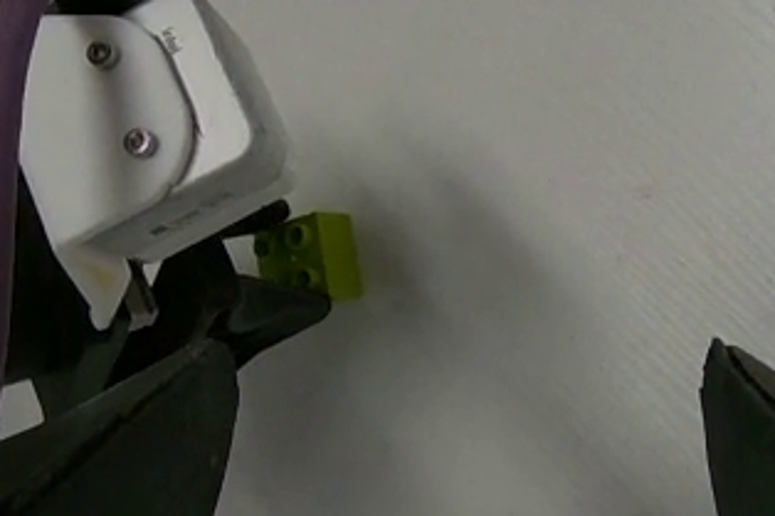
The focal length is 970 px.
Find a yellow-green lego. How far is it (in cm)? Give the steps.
Location: (302, 255)
Opposite edges: (255, 256), (356, 256)
Size in the image = 356 - 255 = 101 px
Real size ~ 3.7 cm
Depth = focal length * real size / size in the image = 970 * 3.7 / 101 = 35.5 cm
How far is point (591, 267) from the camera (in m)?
0.313
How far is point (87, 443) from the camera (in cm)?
10.1
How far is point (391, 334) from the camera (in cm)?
35.0
